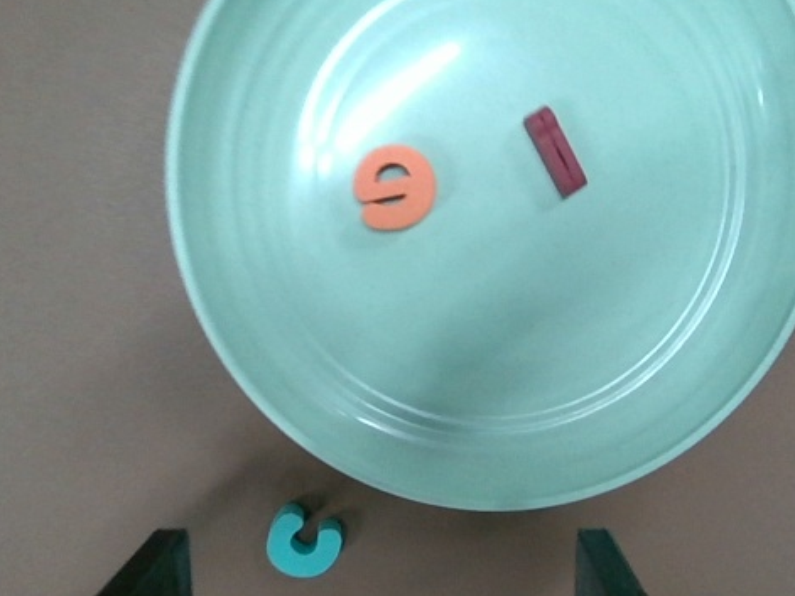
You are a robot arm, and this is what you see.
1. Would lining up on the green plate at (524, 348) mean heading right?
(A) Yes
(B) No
A
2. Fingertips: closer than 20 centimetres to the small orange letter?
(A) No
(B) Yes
B
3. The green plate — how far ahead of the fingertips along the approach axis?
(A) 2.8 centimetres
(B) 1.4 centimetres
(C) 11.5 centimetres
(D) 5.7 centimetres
D
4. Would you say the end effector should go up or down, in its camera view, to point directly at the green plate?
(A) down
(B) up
B
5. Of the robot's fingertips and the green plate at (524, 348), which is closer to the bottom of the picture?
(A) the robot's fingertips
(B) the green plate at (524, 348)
A
